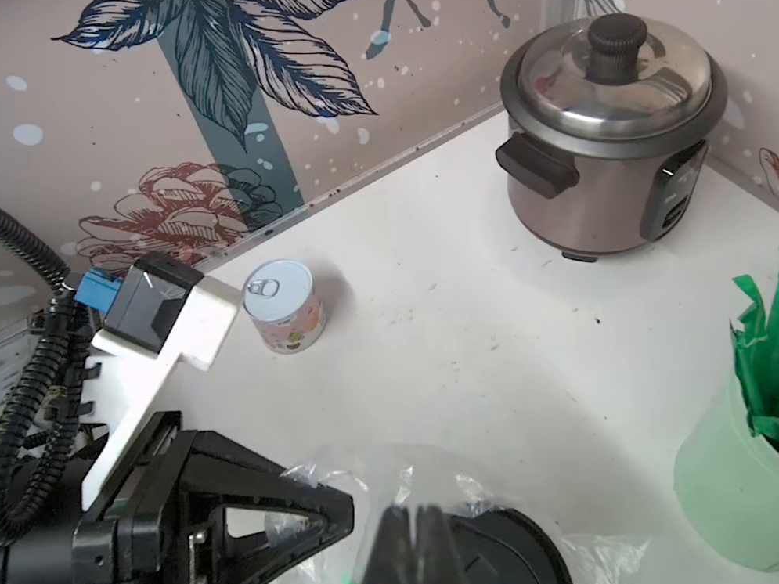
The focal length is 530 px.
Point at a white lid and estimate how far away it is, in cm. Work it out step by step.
Location: (277, 289)
Edges: (251, 315), (302, 264)
Size in the image = √((302 − 251)² + (315 − 264)²) = 72 px
Real size ≈ 7.0 cm
Distance from the camera = focal length × real size ÷ size in the image = 530 × 7.0 ÷ 72 = 51.5 cm
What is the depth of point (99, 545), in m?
0.188
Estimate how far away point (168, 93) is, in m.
0.583
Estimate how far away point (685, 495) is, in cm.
42.0
